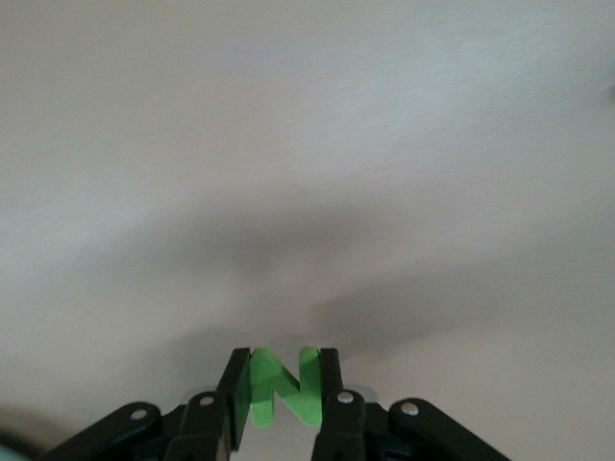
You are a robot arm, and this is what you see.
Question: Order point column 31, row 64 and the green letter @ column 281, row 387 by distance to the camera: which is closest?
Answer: green letter @ column 281, row 387

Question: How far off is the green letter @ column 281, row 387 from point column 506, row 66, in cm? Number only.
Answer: 17.0

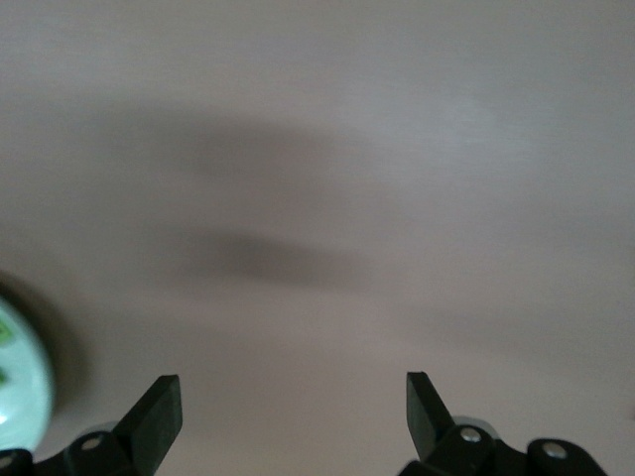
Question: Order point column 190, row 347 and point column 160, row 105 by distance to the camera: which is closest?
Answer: point column 160, row 105

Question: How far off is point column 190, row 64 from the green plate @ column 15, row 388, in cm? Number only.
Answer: 30.4

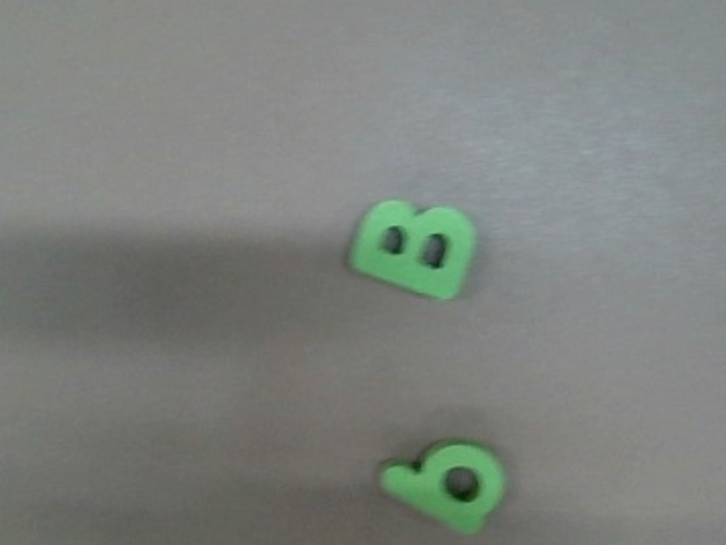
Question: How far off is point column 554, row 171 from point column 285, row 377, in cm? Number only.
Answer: 9.6

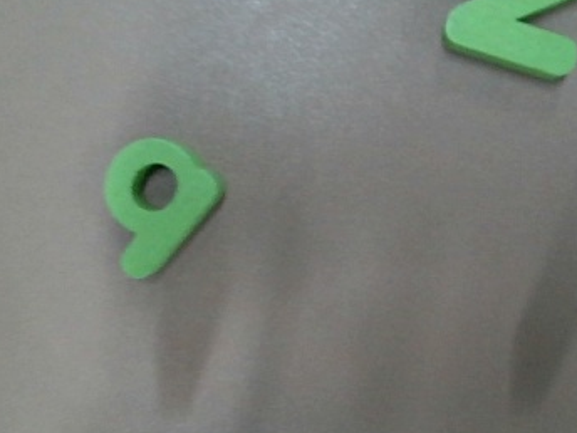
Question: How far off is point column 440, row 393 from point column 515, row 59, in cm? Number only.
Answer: 8.5

